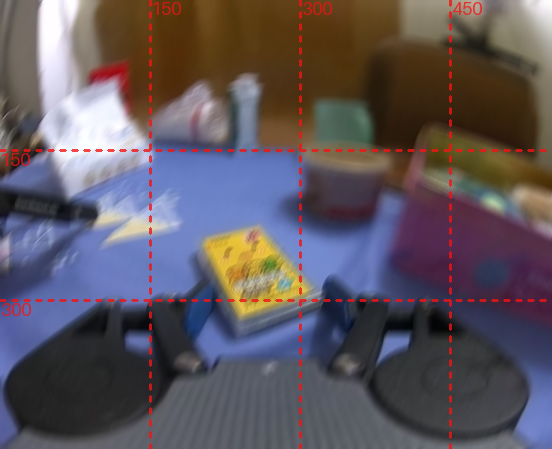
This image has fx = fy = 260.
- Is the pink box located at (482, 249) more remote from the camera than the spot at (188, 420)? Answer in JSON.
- {"value": true}
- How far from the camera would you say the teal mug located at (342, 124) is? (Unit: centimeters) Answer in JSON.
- {"value_cm": 35.7}
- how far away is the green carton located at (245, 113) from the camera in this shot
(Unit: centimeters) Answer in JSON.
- {"value_cm": 41.1}
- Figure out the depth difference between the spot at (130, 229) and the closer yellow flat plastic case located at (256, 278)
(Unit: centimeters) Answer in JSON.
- {"value_cm": 6.7}
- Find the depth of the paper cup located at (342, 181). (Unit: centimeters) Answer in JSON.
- {"value_cm": 21.7}
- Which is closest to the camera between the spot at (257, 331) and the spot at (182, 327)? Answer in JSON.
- {"value": "spot at (182, 327)"}
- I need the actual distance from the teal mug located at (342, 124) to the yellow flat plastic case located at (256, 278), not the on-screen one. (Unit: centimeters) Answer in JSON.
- {"value_cm": 29.2}
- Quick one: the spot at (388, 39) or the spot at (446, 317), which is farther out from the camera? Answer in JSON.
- {"value": "spot at (388, 39)"}
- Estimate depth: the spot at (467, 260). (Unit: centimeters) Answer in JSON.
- {"value_cm": 13.6}
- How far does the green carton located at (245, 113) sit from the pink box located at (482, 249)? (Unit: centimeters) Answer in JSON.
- {"value_cm": 39.1}
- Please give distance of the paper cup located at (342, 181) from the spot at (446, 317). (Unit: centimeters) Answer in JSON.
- {"value_cm": 16.0}
